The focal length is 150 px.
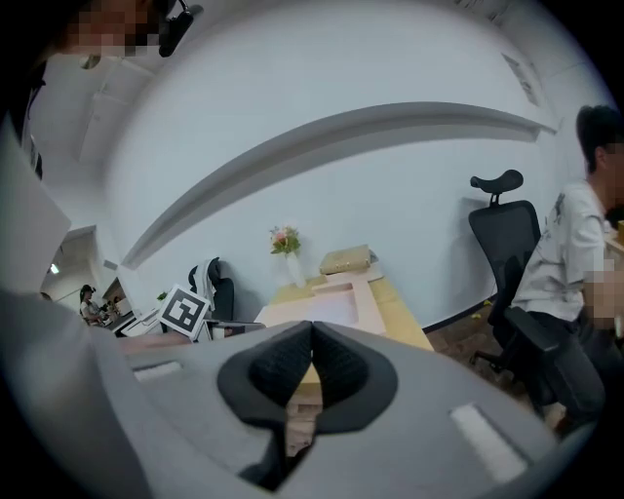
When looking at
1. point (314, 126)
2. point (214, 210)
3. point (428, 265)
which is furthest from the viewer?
point (214, 210)

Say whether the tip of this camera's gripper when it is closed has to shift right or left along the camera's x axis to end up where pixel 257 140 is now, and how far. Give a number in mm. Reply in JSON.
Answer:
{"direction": "left", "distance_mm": 248}

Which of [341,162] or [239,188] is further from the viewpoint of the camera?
[239,188]

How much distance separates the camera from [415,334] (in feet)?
1.039

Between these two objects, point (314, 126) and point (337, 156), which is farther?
point (337, 156)

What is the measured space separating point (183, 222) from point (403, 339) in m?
1.465

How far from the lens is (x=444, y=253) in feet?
2.404

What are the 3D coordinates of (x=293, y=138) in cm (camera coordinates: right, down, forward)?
(-9.2, -54.6, 63.5)

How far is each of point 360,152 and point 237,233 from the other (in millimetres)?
863

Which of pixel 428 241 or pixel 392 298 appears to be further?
pixel 428 241

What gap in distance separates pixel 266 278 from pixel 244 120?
0.919 metres

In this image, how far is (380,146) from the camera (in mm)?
646

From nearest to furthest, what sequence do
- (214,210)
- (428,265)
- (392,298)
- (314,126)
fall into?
(392,298), (314,126), (428,265), (214,210)

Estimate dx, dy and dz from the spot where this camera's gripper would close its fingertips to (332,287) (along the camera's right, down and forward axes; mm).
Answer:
(95, 115, 506)

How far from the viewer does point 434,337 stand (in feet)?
2.858

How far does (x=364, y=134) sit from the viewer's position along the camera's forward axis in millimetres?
640

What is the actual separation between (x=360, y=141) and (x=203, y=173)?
863 mm

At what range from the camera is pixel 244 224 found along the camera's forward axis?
860mm

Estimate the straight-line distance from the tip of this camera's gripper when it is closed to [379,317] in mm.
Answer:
347

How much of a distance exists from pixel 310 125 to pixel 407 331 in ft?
2.829

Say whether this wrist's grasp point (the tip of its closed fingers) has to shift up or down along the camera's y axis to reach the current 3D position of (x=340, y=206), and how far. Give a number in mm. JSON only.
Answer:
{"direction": "up", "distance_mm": 275}

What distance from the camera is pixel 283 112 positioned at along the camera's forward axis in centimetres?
52.9

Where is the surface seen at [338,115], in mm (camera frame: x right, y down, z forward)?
(117, -587, 516)

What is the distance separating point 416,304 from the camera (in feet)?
2.760

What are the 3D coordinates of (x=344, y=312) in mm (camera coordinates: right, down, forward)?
(118, 236, 505)

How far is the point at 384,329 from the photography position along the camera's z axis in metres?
0.318

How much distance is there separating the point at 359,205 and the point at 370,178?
0.496 ft
